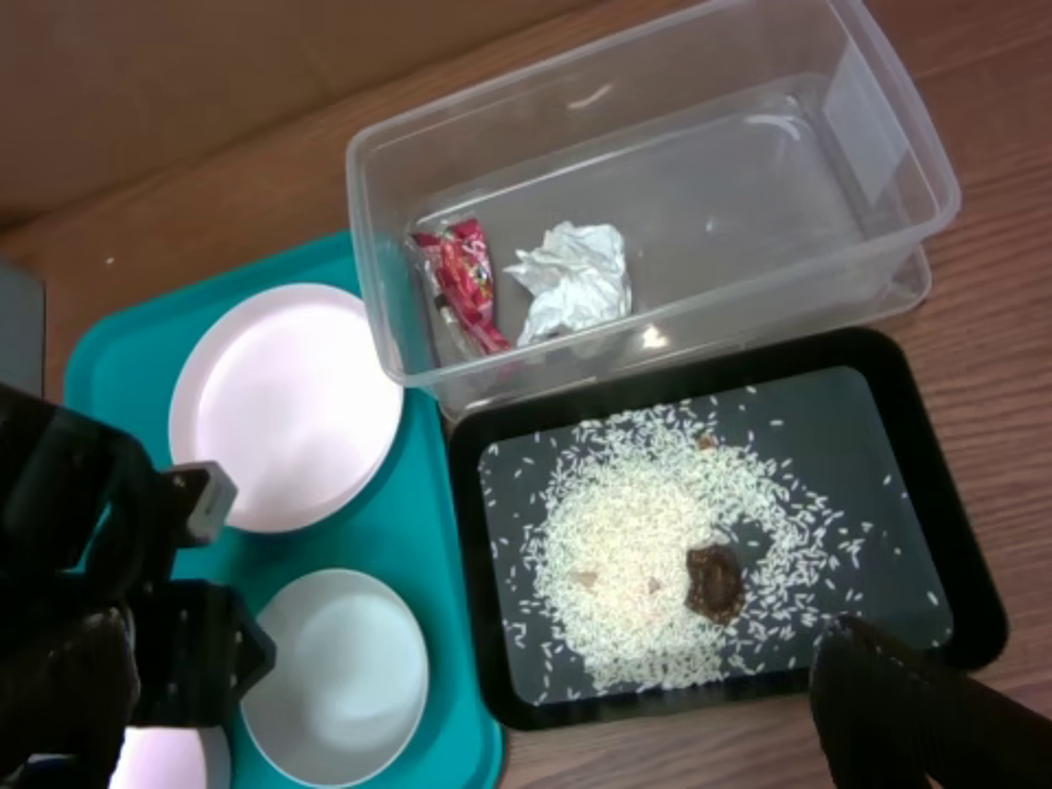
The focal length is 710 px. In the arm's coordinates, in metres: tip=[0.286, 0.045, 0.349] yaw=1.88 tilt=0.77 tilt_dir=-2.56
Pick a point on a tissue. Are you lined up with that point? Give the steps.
Tissue: at (570, 272)
Going straight down, the gripper lands at: (620, 629)
Error right in the image ~ -0.016 m
Error up in the image ~ 0.212 m
Image right, in the arm's axes = (cos(yaw), sin(yaw)) = (cos(1.88), sin(1.88)) = (-0.304, 0.953)
Image up, in the arm's axes = (-sin(yaw), cos(yaw)) = (-0.953, -0.304)
Move = error right * image right + error up * image up = -0.016 * (-0.304, 0.953) + 0.212 * (-0.953, -0.304) = (-0.197, -0.080) m
Target = tip + move = (0.286, 0.045) + (-0.197, -0.080) = (0.089, -0.035) m
Distance to move = sqrt((-0.197)**2 + (-0.080)**2) = 0.213 m
Lined up (within 0.02 m)? 0.213 >= 0.02, so no
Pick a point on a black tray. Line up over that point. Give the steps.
Black tray: at (866, 456)
Going straight down, the gripper lands at: (620, 629)
Error right in the image ~ 0.147 m
Error up in the image ~ 0.097 m
Image right, in the arm's axes = (cos(yaw), sin(yaw)) = (cos(1.88), sin(1.88)) = (-0.304, 0.953)
Image up, in the arm's axes = (-sin(yaw), cos(yaw)) = (-0.953, -0.304)
Move = error right * image right + error up * image up = 0.147 * (-0.304, 0.953) + 0.097 * (-0.953, -0.304) = (-0.137, 0.111) m
Target = tip + move = (0.286, 0.045) + (-0.137, 0.111) = (0.149, 0.156) m
Distance to move = sqrt((-0.137)**2 + 0.111**2) = 0.176 m
Lined up already (within 0.02 m)? 0.176 >= 0.02, so no
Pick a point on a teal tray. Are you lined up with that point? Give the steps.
Teal tray: at (384, 538)
Going straight down, the gripper lands at: (620, 629)
Error right in the image ~ -0.153 m
Error up in the image ~ 0.056 m
Image right, in the arm's axes = (cos(yaw), sin(yaw)) = (cos(1.88), sin(1.88)) = (-0.304, 0.953)
Image up, in the arm's axes = (-sin(yaw), cos(yaw)) = (-0.953, -0.304)
Move = error right * image right + error up * image up = -0.153 * (-0.304, 0.953) + 0.056 * (-0.953, -0.304) = (-0.007, -0.163) m
Target = tip + move = (0.286, 0.045) + (-0.007, -0.163) = (0.279, -0.118) m
Distance to move = sqrt((-0.007)**2 + (-0.163)**2) = 0.163 m
Lined up (within 0.02 m)? 0.163 >= 0.02, so no
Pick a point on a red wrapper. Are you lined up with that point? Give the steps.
Red wrapper: at (459, 259)
Going straight down, the gripper lands at: (620, 629)
Error right in the image ~ -0.099 m
Error up in the image ~ 0.249 m
Image right, in the arm's axes = (cos(yaw), sin(yaw)) = (cos(1.88), sin(1.88)) = (-0.304, 0.953)
Image up, in the arm's axes = (-sin(yaw), cos(yaw)) = (-0.953, -0.304)
Move = error right * image right + error up * image up = -0.099 * (-0.304, 0.953) + 0.249 * (-0.953, -0.304) = (-0.207, -0.170) m
Target = tip + move = (0.286, 0.045) + (-0.207, -0.170) = (0.079, -0.125) m
Distance to move = sqrt((-0.207)**2 + (-0.170)**2) = 0.268 m
Lined up (within 0.02 m)? 0.268 >= 0.02, so no
